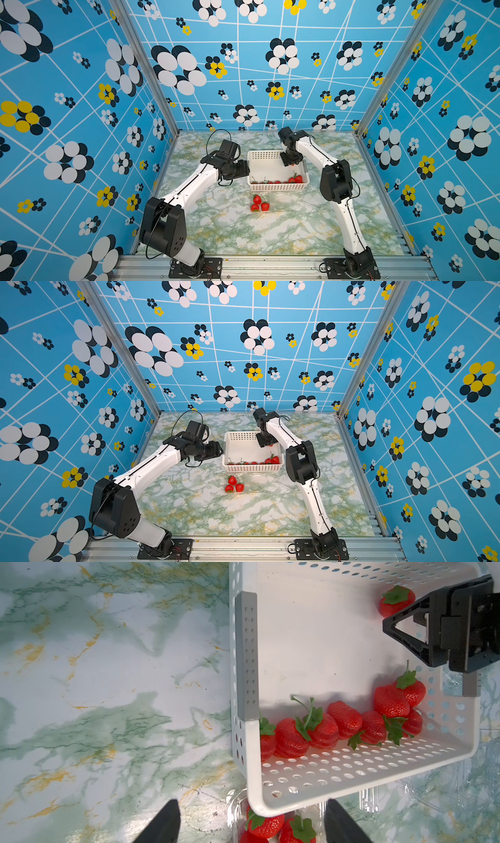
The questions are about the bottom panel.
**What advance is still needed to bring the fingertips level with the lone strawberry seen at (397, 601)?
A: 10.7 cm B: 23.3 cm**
B: 23.3 cm

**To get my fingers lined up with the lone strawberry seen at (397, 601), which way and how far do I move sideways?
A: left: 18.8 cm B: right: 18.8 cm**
B: right: 18.8 cm

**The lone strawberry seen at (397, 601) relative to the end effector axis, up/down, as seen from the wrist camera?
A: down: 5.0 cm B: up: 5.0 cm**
B: up: 5.0 cm

